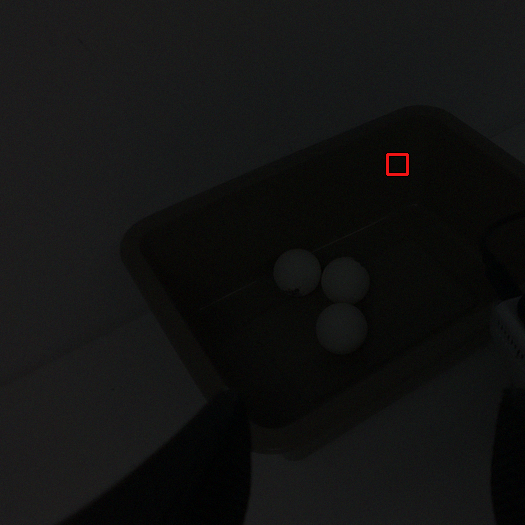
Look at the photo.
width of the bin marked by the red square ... 20.9 centimetres
